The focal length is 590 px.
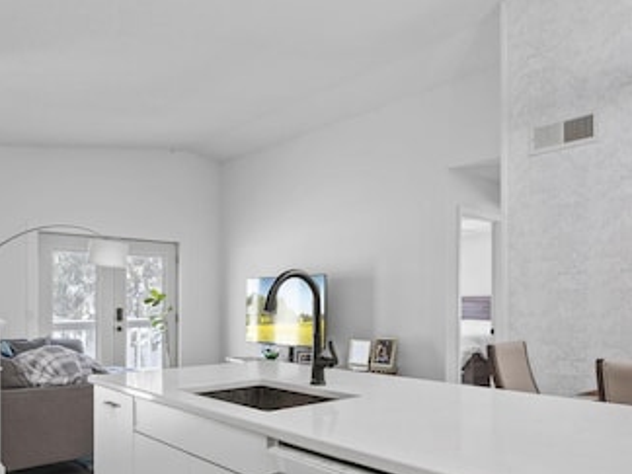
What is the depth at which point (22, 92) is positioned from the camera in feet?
13.1

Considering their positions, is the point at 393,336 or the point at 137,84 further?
the point at 393,336

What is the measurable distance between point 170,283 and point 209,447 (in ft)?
16.9

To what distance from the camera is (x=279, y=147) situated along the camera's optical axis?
6.23m

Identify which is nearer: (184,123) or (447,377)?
(447,377)

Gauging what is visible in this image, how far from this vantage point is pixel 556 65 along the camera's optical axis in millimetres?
3673

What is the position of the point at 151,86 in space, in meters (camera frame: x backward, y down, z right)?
(-4.23, -1.04, -1.17)

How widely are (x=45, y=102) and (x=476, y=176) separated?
11.1ft

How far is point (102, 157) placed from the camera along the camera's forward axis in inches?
239

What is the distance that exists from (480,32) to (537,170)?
1.00 metres

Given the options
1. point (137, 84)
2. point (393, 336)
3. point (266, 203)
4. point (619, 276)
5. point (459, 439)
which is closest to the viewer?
point (459, 439)

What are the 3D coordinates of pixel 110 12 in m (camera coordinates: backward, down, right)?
(-3.02, -1.10, -1.03)

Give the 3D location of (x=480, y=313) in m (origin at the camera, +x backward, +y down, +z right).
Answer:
(-7.34, 0.96, 2.01)

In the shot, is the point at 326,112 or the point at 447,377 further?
the point at 326,112

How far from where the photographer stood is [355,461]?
111 centimetres

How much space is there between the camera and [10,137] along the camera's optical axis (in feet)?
16.9

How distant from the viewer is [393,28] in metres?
3.77

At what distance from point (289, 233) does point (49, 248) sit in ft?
7.76

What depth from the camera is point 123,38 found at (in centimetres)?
332

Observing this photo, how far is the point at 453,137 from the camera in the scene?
15.4 ft

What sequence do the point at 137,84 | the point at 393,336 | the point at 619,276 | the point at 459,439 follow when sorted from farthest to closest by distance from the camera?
the point at 393,336 → the point at 137,84 → the point at 619,276 → the point at 459,439

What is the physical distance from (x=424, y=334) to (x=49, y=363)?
2.84 m

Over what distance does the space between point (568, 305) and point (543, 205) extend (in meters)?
0.61
